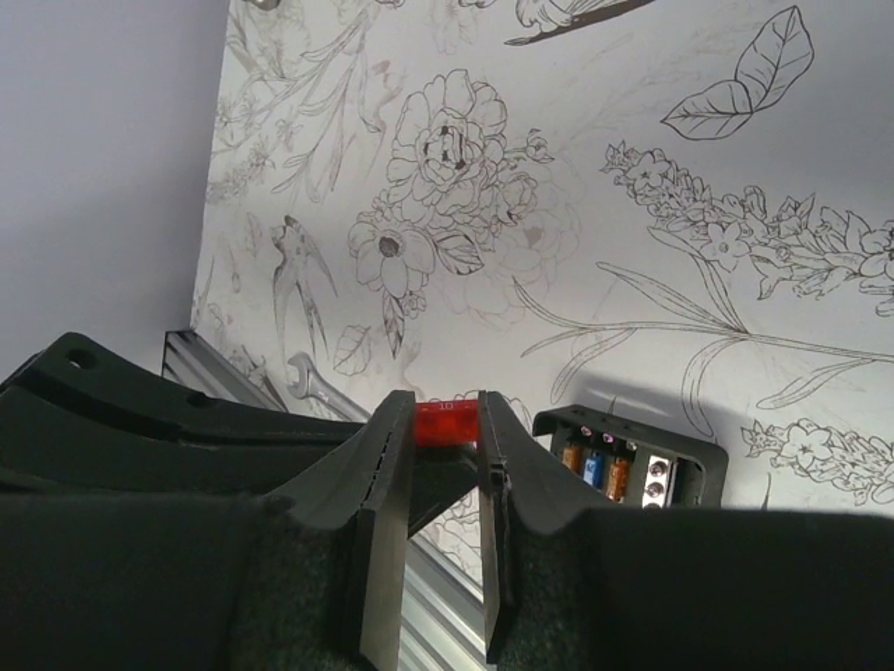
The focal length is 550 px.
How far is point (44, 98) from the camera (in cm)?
52.0
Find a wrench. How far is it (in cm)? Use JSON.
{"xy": [309, 385], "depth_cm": 48.8}
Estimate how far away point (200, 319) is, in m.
0.64
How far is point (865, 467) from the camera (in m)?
0.22
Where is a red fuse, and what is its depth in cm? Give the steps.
Location: (449, 422)
Edges: (445, 401), (448, 444)
Apparent size = sqrt((448 - 445)^2 + (444 - 401)^2) = 43 px
Actual size: about 1.2 cm
Distance from the camera = focal length * actual size / apparent size = 550 * 1.2 / 43 = 15.3 cm
